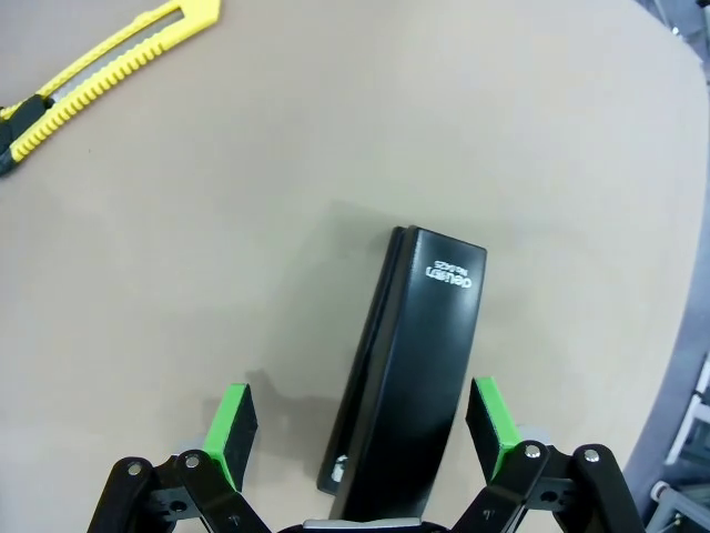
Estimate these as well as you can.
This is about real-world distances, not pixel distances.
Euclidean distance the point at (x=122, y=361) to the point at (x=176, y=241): 6 centimetres
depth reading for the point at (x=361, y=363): 17 centimetres
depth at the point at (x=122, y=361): 16 centimetres
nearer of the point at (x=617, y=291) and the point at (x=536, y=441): the point at (x=536, y=441)
